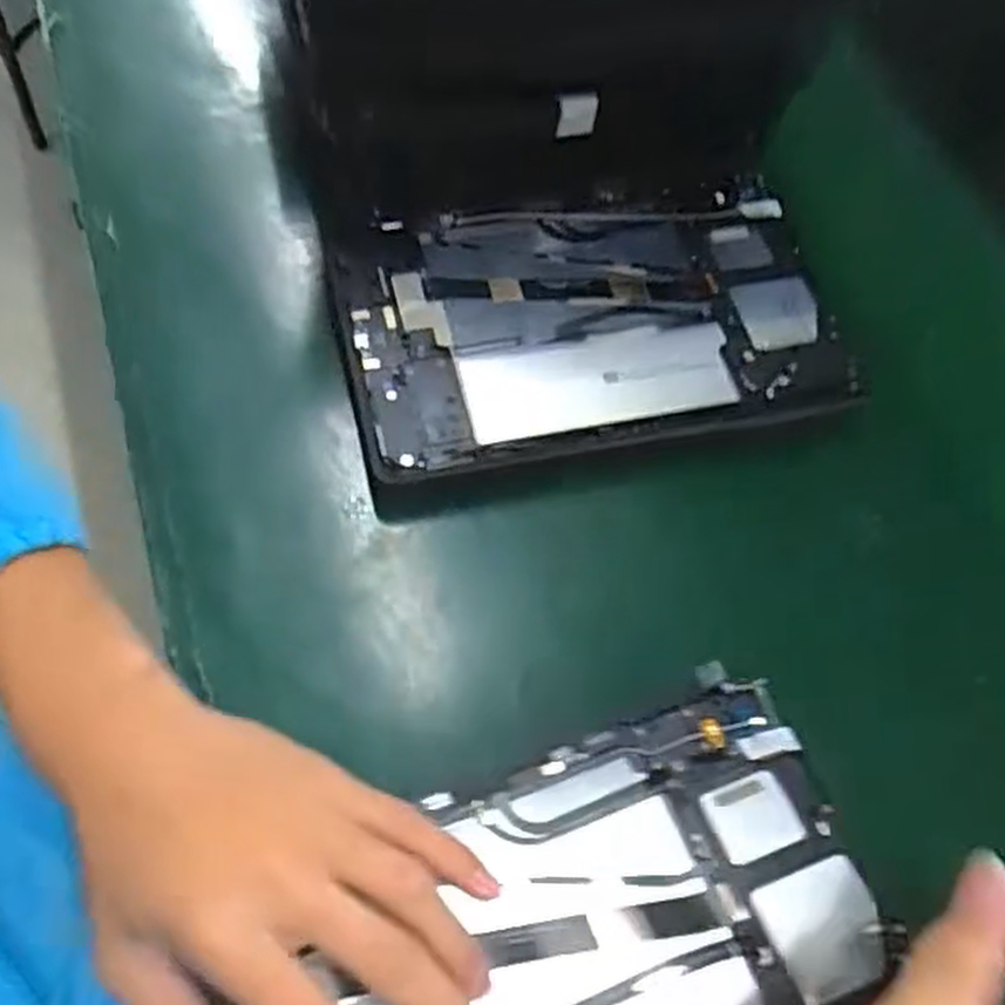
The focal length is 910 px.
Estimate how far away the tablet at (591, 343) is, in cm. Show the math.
Edge pixels: (345, 370), (811, 282)
Actual size ≈ 24.0 cm
Size in pixels = sqrt((811 - 345)^2 + (370 - 282)^2) = 474 px
Distance from the camera = focal length * actual size / size in pixels = 910 * 24.0 / 474 = 46.1 cm
